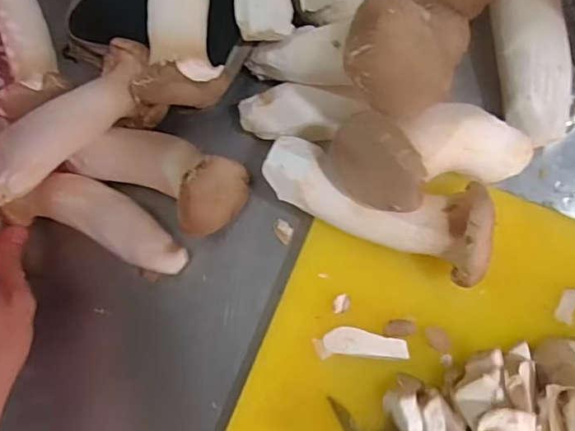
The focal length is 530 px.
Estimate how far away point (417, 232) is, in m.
0.286
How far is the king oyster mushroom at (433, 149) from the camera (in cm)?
29.5
